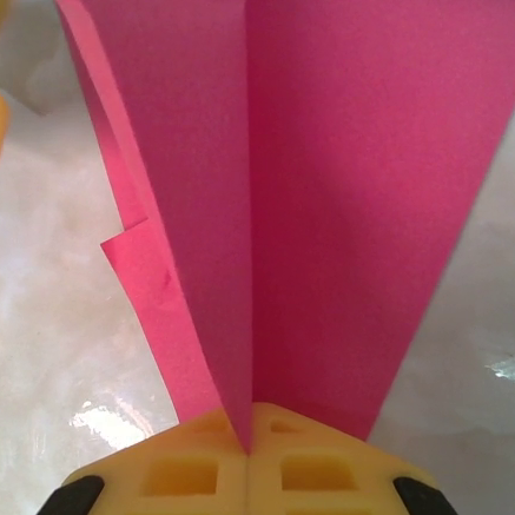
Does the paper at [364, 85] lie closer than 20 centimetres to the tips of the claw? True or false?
true
